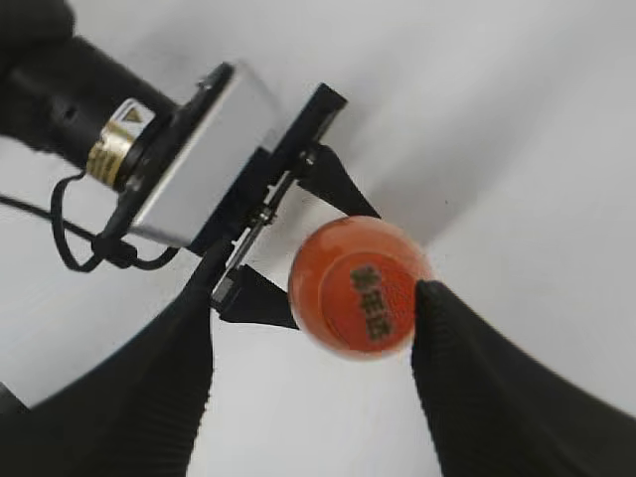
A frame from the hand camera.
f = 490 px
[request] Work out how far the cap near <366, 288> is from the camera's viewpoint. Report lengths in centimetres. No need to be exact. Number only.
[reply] 15
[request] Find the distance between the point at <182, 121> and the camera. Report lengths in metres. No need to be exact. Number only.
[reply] 0.18
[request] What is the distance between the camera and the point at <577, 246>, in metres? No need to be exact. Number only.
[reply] 0.37
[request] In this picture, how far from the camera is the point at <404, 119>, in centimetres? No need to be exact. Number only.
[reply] 39
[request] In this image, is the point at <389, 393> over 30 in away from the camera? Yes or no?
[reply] no
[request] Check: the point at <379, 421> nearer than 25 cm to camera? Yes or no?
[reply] no
